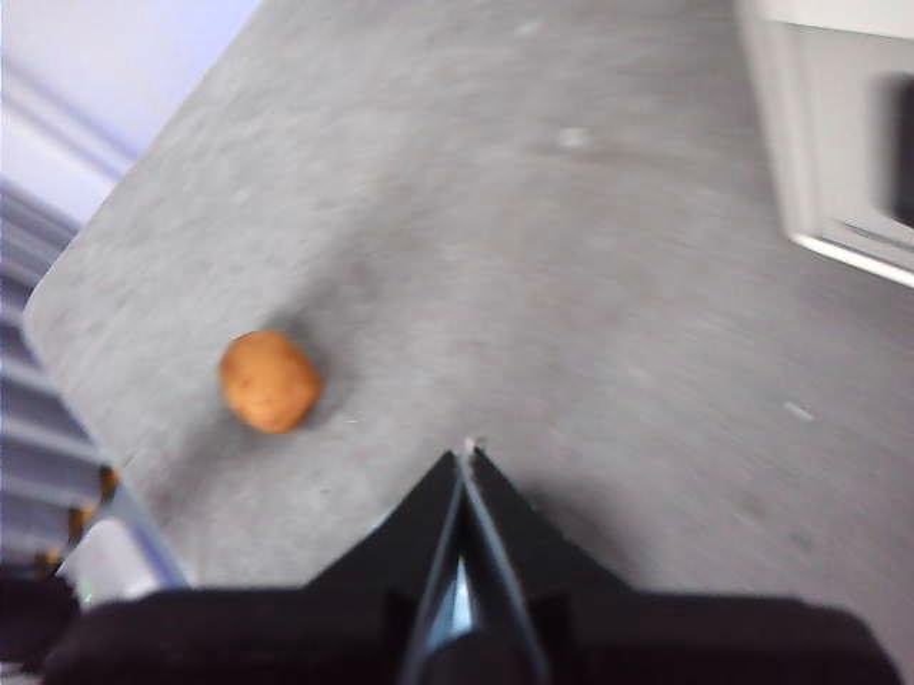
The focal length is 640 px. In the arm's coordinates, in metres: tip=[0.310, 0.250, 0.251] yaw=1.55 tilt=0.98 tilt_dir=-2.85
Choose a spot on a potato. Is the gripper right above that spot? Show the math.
Potato: at (272, 384)
Spot straight below the gripper: (660, 621)
Gap right in the image ≈ -0.227 m
Gap up in the image ≈ 0.152 m
Image right, in the arm's axes = (cos(yaw), sin(yaw)) = (cos(1.55), sin(1.55)) = (0.021, 1.000)
Image up, in the arm's axes = (-sin(yaw), cos(yaw)) = (-1.000, 0.021)
Move = gap right × image right + gap up × image up = -0.227 × (0.021, 1.000) + 0.152 × (-1.000, 0.021) = (-0.157, -0.224) m
Target = tip + move = (0.310, 0.250) + (-0.157, -0.224) = (0.153, 0.026) m
Distance to move = √((-0.157)² + (-0.224)²) = 0.274 m
Lined up (within 0.02 m)? 0.274 ≥ 0.02, so no
